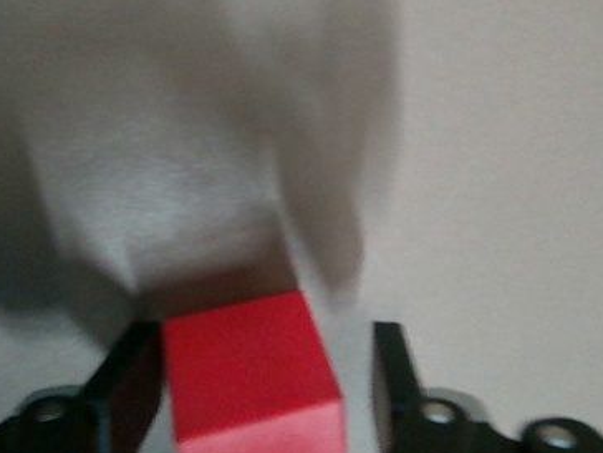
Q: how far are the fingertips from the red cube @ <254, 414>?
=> The fingertips are 1.6 inches from the red cube @ <254, 414>.
